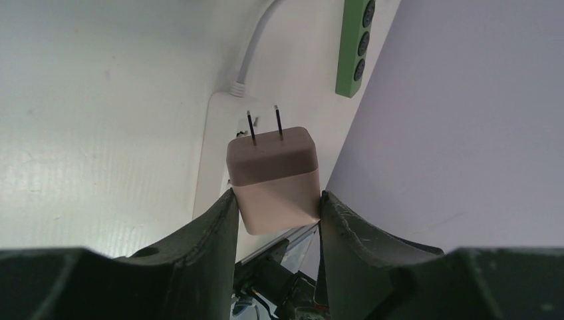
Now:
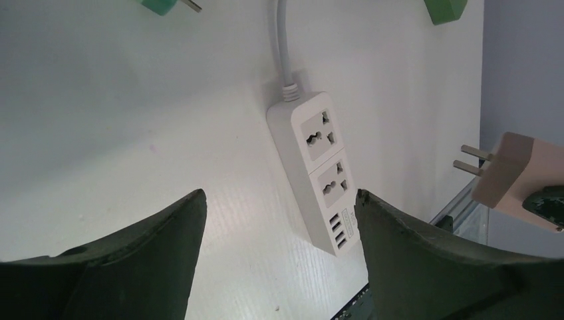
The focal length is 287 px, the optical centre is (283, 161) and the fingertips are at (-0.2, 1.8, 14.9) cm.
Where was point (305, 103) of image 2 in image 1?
[246, 104]
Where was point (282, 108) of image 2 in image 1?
[226, 98]
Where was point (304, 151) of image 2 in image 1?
[231, 141]
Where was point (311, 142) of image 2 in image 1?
[239, 135]
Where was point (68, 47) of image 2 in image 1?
out of view
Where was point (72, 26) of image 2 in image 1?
out of view
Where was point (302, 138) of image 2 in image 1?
[234, 130]
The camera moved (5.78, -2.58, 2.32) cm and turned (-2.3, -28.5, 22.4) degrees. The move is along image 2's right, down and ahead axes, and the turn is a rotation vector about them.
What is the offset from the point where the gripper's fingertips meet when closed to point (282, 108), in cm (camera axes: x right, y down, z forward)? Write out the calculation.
In image 1: (226, 98)
Lens distortion: small
Corrected for the turn = (226, 98) rotated by (2.3, 28.5, -22.4) degrees = (346, 84)
Disparity in x = 346 - 282 = 64 px
Pixels from centre = 346 - 283 = 63 px
Depth = (focal length × move right - pixels from centre × move ahead) / disparity = (287 × 5.78 - 63 × 2.32) / 64 = (1658.86 - 146.16) / 64 = 1512.7 / 64 = 23.6 cm
Right of the camera = (x - centre x) × depth / focal length = (282 - 283) × 23.6 / 287 = -0.1 cm
Down from the camera = (y - centre y) × depth / focal length = (108 - 161) × 23.6 / 287 = -4.4 cm
From the fingertips = (right, down, depth) - fingertips = (-0.1, -4.4, 23.6) - (-0.2, 1.8, 14.9) = (0.1, -6.2, 8.7) cm
Is that point where the fingertips would close? no
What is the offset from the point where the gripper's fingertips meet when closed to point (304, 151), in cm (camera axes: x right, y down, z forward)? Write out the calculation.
In image 1: (231, 141)
Lens distortion: small
Corrected for the turn = (231, 141) rotated by (2.3, 28.5, -22.4) degrees = (367, 122)
Disparity in x = 367 - 304 = 63 px
Pixels from centre = 367 - 283 = 84 px
Depth = (focal length × move right - pixels from centre × move ahead) / disparity = (287 × 5.78 - 84 × 2.32) / 63 = (1658.86 - 194.88) / 63 = 1463.98 / 63 = 23.2 cm
Right of the camera = (x - centre x) × depth / focal length = (304 - 283) × 23.2 / 287 = 1.7 cm
Down from the camera = (y - centre y) × depth / focal length = (151 - 161) × 23.2 / 287 = -0.8 cm
From the fingertips = (right, down, depth) - fingertips = (1.7, -0.8, 23.2) - (-0.2, 1.8, 14.9) = (1.9, -2.6, 8.3) cm
Is that point where the fingertips would close? no
